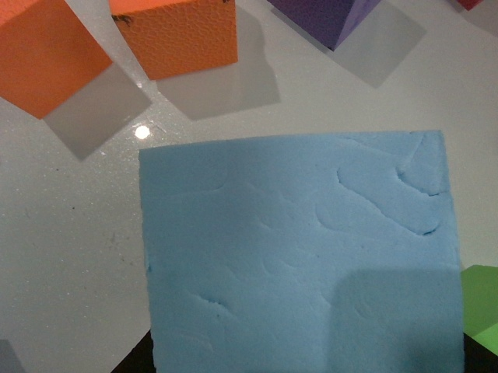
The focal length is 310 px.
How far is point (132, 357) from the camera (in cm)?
6.3
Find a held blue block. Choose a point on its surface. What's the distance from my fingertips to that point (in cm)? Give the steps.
Where the fingertips would meet: pixel (275, 256), depth ≈ 10.2 cm
Held blue block: pixel (303, 257), depth ≈ 6.2 cm
Ahead = object depth - fingertip depth = 6.2 - 10.2 = -4.0 cm
Right of the fingertips ≈ 0.2 cm
Down from the fingertips ≈ -0.8 cm
Total distance = √(ahead² + right² + down²) = √((-4.0)² + 0.2² + (-0.8)²) = 4.1 cm
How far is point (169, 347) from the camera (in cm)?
6.1
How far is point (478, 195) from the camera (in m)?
0.195
